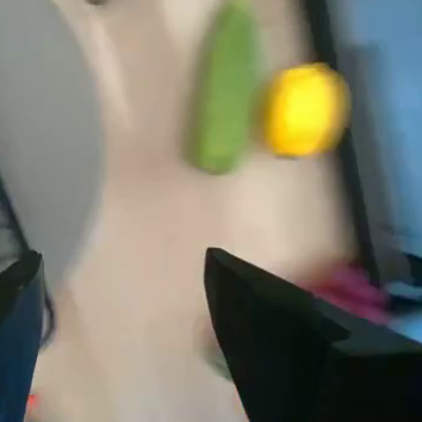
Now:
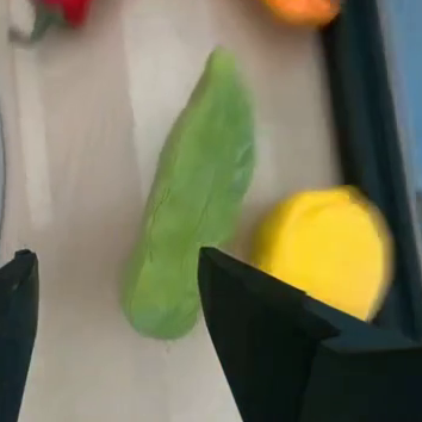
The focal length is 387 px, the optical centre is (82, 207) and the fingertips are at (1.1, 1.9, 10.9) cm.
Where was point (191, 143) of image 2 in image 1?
[222, 54]
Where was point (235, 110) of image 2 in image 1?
[245, 26]
